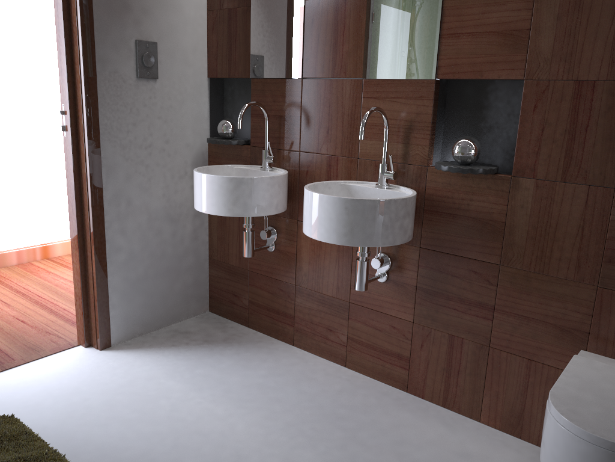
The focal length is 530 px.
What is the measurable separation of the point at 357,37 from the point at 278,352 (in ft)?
4.79

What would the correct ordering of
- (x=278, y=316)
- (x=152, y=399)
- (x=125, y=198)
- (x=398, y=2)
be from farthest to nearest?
(x=278, y=316) → (x=125, y=198) → (x=152, y=399) → (x=398, y=2)

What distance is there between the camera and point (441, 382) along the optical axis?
2.13 metres

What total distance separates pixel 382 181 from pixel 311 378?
92cm

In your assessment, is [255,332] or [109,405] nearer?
[109,405]

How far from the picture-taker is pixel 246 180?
2171mm

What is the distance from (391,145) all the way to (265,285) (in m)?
1.01

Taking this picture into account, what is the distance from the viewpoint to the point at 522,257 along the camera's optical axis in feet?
6.05

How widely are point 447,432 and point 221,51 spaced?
6.52 feet

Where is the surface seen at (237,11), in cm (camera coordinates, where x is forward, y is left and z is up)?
(251, 33, 103)

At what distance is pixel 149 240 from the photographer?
2.61 m

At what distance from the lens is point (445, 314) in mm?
2069

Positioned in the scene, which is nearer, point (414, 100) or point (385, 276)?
point (414, 100)

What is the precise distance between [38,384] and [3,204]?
1829 millimetres

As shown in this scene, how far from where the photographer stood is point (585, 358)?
1652 millimetres

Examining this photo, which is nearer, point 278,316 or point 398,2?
point 398,2

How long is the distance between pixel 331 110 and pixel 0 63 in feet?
7.92

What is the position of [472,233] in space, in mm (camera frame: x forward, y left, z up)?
(1948, -603, -8)

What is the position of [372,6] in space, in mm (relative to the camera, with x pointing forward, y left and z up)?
(2051, -249, 861)

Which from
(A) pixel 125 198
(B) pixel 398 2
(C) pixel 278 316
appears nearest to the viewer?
(B) pixel 398 2

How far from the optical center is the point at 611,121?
1.61m

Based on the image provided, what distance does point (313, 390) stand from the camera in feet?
7.34

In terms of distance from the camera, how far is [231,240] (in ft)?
9.16
